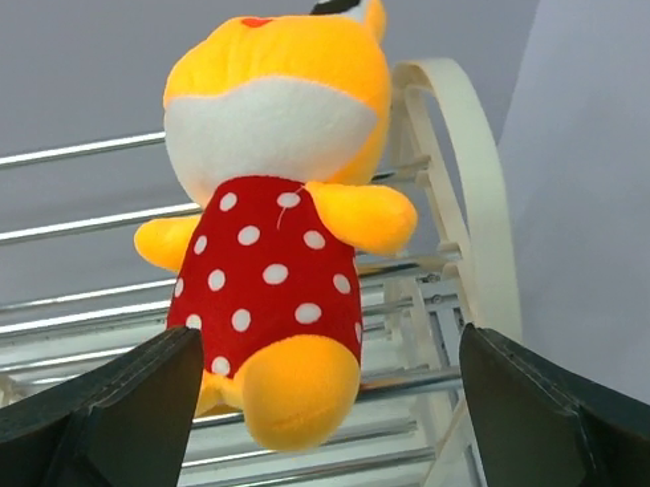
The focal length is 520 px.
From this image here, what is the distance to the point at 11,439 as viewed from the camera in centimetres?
6.7

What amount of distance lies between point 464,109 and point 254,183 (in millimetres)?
88

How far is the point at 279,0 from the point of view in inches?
13.91

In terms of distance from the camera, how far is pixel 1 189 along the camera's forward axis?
0.464m

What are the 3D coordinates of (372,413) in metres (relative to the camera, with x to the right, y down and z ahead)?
(0.051, 0.183, 0.554)

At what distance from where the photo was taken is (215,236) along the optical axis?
196 mm

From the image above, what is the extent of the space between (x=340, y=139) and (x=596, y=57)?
0.231 metres

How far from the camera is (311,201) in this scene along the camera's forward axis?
7.65 inches

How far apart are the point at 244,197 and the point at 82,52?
243 millimetres

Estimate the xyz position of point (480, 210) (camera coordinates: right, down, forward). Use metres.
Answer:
(0.058, -0.012, 0.194)

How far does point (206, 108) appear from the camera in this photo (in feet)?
0.657

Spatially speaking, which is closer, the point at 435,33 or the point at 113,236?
the point at 435,33

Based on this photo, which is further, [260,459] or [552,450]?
[260,459]

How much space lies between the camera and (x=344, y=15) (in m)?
0.216

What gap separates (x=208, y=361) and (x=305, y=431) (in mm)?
45

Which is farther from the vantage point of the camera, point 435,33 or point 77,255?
point 77,255

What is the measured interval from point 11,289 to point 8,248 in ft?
0.290

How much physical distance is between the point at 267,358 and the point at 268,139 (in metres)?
0.080

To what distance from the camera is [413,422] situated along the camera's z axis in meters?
0.541

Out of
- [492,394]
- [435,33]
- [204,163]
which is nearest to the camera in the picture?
[492,394]

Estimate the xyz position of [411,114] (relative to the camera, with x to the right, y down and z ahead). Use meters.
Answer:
(0.049, -0.073, 0.298)

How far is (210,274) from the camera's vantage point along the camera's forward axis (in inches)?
7.49

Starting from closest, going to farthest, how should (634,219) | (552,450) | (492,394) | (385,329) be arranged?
1. (552,450)
2. (492,394)
3. (634,219)
4. (385,329)
